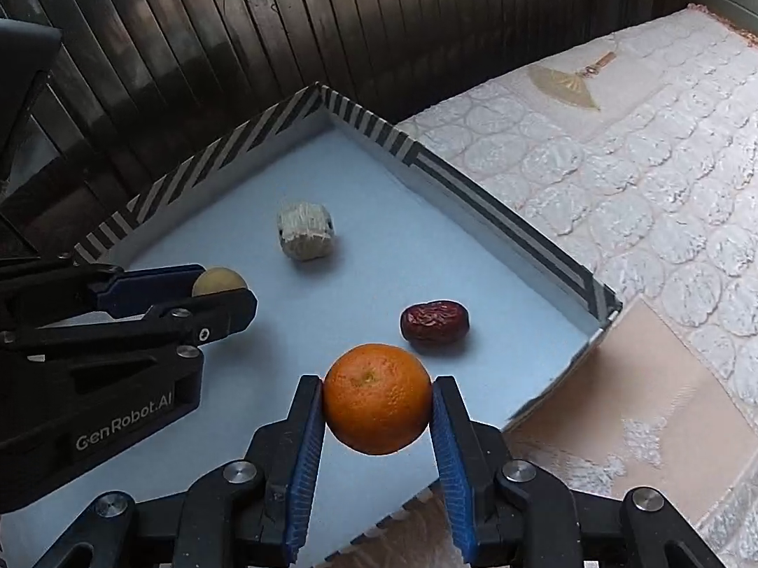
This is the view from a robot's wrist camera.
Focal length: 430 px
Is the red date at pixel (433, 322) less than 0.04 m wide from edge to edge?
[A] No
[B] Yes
[B] Yes

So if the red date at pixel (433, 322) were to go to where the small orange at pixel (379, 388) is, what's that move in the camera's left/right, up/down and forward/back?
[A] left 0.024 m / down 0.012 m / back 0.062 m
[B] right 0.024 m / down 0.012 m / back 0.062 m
[A] left 0.024 m / down 0.012 m / back 0.062 m

